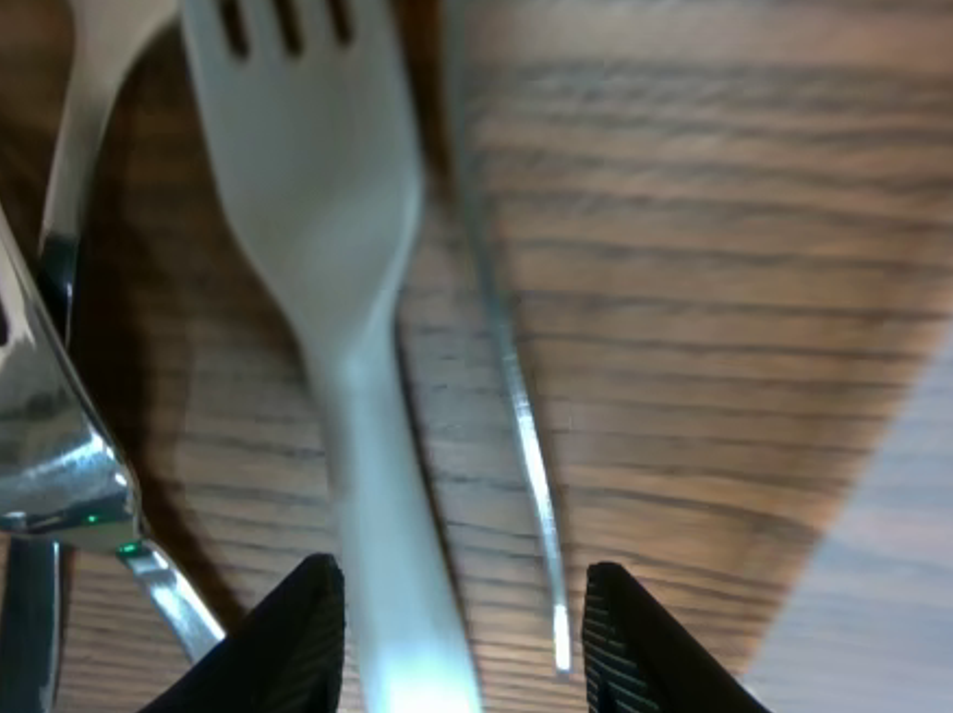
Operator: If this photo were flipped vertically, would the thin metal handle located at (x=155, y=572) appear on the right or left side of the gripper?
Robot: left
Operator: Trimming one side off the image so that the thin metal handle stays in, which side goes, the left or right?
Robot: right
